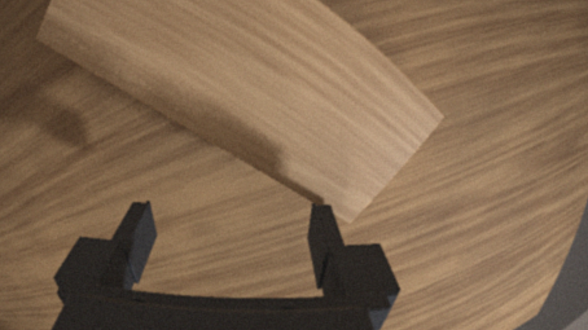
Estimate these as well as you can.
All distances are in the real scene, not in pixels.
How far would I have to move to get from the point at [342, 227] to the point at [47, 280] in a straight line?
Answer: About 22 cm
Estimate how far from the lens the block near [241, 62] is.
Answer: About 9 cm
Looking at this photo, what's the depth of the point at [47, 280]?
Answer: About 17 cm
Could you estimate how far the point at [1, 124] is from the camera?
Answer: About 11 cm
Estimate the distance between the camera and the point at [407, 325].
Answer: About 23 cm
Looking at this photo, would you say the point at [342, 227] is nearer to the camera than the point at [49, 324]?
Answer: Yes
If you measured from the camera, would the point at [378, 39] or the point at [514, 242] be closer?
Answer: The point at [378, 39]
